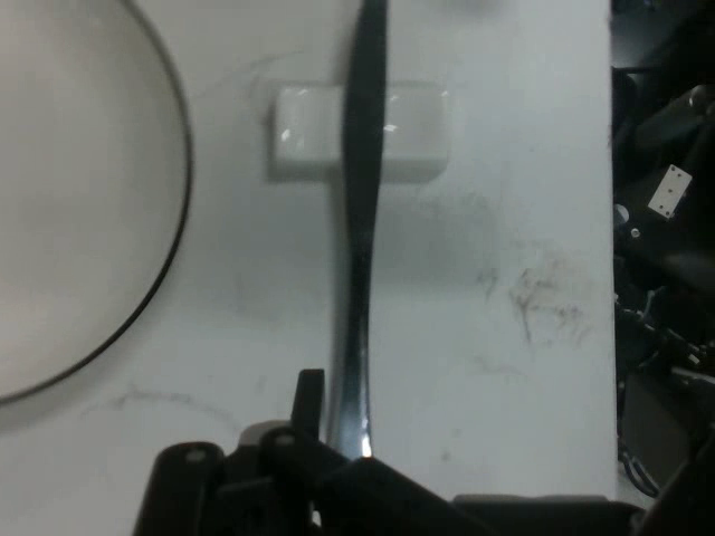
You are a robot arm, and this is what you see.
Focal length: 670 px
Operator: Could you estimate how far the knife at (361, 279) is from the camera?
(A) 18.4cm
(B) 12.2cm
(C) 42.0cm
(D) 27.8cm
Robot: D
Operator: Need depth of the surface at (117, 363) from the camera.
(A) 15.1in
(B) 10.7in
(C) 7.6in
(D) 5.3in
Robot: B
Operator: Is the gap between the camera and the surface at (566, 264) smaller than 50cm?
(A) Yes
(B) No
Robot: A
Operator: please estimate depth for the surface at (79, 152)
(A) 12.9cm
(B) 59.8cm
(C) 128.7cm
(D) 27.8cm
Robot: D
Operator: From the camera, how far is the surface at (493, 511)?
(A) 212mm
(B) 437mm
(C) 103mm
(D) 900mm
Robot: C
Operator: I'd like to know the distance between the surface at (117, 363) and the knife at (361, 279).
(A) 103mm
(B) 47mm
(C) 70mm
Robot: A
